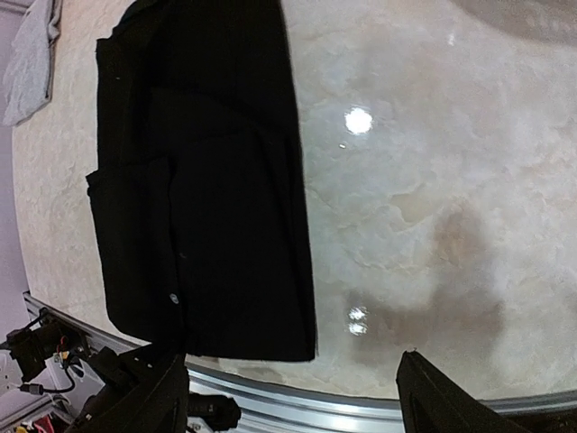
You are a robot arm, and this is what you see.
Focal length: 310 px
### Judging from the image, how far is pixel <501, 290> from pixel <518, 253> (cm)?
3.5 cm

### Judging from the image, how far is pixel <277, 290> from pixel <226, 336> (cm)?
8.2 cm

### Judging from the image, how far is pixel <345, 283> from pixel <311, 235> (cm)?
5.1 cm

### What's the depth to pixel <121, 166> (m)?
0.301 m

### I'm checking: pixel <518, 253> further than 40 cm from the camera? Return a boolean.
false

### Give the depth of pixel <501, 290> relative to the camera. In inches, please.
8.3 in

